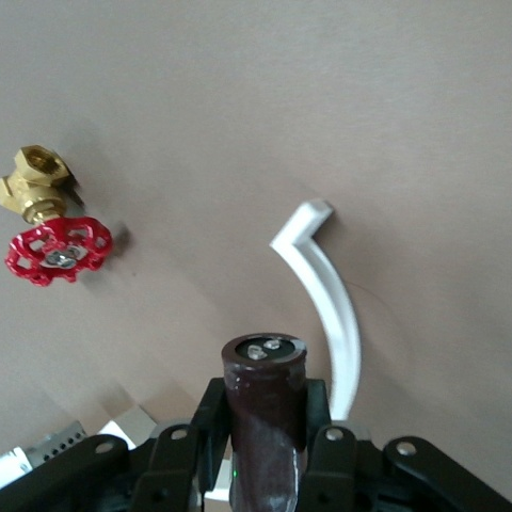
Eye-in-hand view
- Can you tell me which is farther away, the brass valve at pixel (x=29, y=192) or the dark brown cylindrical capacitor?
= brass valve
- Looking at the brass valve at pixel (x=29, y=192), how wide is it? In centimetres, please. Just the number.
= 3.3
